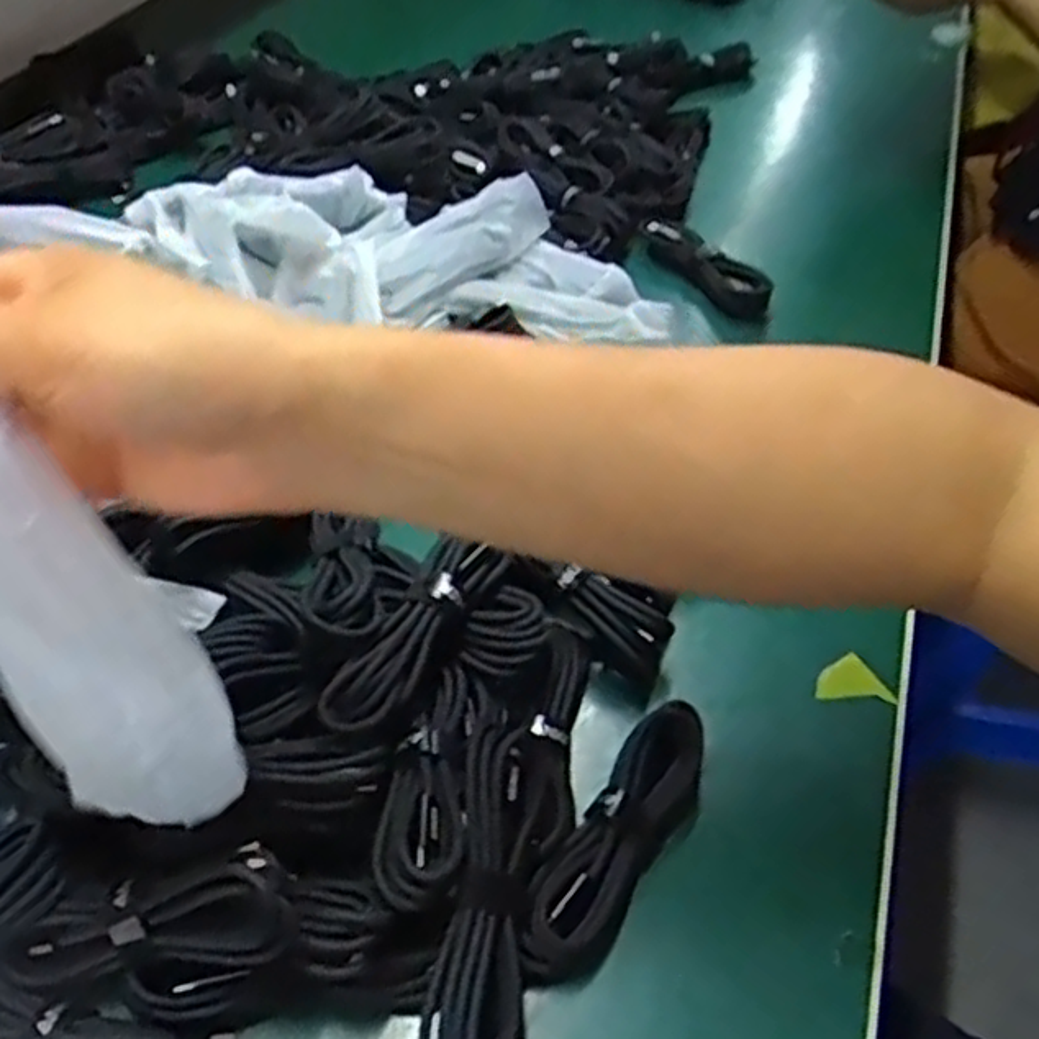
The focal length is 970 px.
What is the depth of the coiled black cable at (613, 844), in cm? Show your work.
Edge pixels: (697, 712), (528, 985)
Actual span ≈ 11.8 cm
Span in the image = √((697 − 528)² + (985 − 712)²) = 321 px
Depth = focal length × actual span / span in the image = 970 × 11.8 / 321 = 35.7 cm
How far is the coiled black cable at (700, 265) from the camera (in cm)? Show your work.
Edge pixels: (642, 233), (769, 307)
Actual span ≈ 9.5 cm
Span in the image = √((769 − 642)² + (307 − 233)²) = 147 px
Depth = focal length × actual span / span in the image = 970 × 9.5 / 147 = 62.7 cm
